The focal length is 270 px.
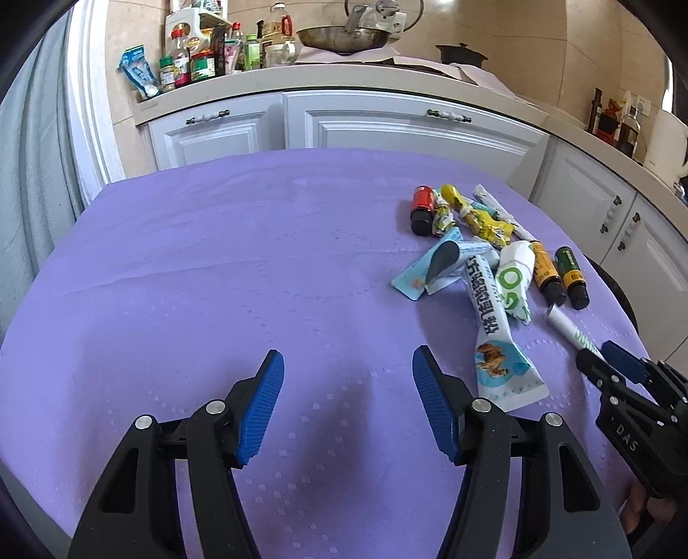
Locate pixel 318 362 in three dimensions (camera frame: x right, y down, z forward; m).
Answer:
(-0.016, 0.042, 0.145)

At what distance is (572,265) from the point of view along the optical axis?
19.0cm

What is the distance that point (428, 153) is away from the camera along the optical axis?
592 mm

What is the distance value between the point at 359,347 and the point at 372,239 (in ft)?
0.361

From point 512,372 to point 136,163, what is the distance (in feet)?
2.718

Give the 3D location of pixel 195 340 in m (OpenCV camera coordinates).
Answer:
(-0.098, 0.034, 0.148)

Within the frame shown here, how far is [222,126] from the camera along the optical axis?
0.512 m

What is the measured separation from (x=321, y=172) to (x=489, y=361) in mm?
310

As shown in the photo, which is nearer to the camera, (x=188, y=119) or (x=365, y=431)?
(x=365, y=431)

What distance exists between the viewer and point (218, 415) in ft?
0.222

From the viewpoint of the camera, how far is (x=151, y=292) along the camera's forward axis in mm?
174

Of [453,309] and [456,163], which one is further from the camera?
[456,163]

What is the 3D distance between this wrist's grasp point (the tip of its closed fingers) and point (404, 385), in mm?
37

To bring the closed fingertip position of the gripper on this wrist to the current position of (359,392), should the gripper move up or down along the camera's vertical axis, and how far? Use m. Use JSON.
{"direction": "down", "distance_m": 0.020}

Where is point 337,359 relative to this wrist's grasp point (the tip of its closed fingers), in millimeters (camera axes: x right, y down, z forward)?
(-6, 6, 16)

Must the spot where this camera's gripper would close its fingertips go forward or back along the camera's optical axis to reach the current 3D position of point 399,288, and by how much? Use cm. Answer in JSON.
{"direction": "forward", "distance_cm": 5.4}

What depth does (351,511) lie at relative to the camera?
88 mm

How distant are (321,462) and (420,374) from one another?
63 millimetres

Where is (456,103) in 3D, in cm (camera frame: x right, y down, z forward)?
(26.9, -45.9, 49.5)

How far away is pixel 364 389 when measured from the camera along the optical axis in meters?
0.134

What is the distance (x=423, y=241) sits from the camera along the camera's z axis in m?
0.231

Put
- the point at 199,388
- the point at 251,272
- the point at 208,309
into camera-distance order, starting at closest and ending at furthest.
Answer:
the point at 199,388 < the point at 208,309 < the point at 251,272

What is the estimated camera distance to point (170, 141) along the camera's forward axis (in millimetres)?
499

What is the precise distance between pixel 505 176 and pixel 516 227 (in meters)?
0.563

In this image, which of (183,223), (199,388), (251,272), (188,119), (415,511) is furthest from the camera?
(188,119)

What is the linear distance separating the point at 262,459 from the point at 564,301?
0.250 m

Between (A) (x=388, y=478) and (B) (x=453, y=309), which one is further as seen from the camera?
(B) (x=453, y=309)
